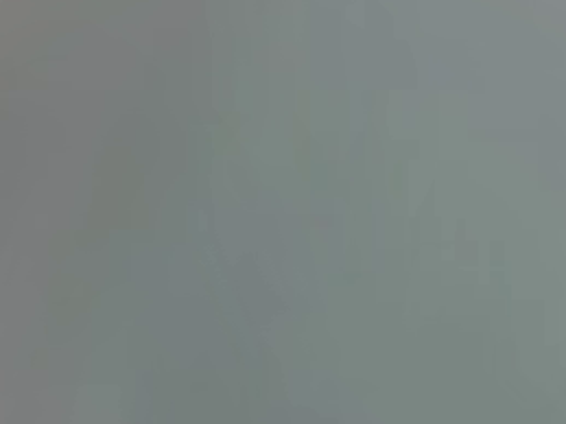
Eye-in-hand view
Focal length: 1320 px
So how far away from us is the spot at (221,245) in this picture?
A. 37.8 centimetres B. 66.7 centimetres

A

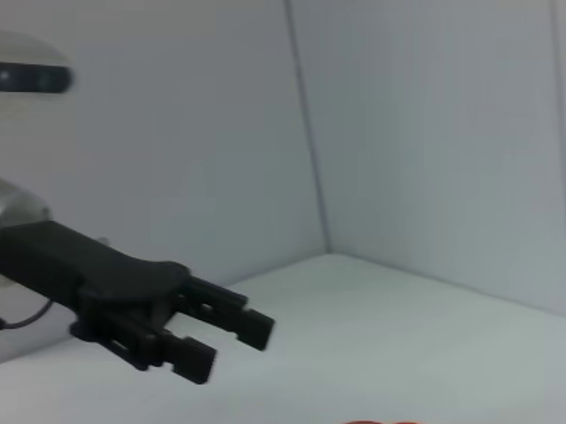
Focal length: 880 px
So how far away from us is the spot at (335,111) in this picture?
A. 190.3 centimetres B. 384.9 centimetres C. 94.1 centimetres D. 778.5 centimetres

C

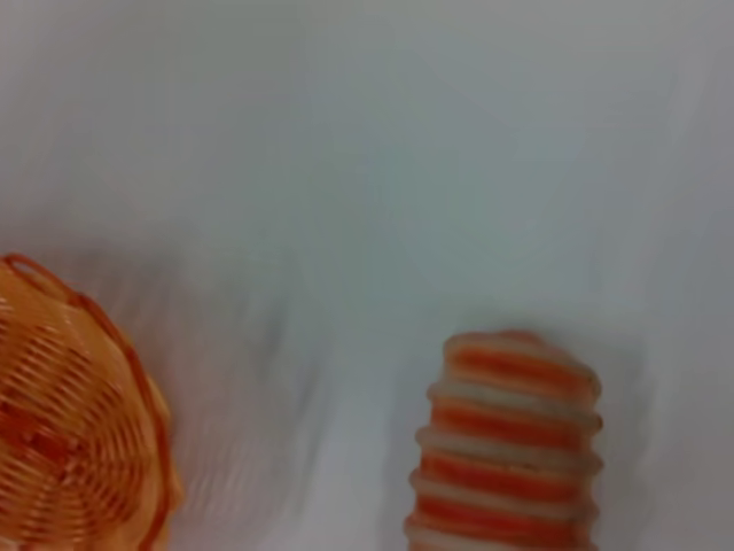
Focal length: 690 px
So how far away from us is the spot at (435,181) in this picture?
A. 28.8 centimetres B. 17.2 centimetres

A

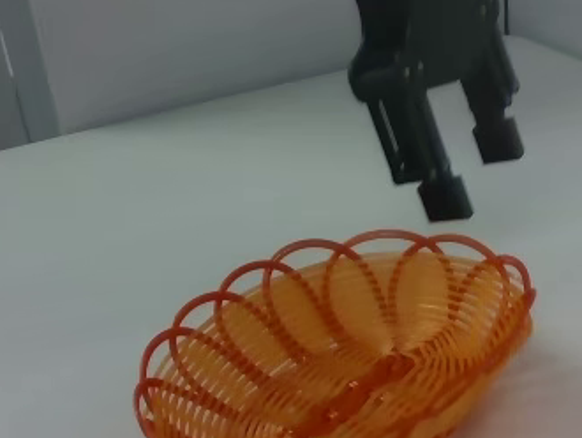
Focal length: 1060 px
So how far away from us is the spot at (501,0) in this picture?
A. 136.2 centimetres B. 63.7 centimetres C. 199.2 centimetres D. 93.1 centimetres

D

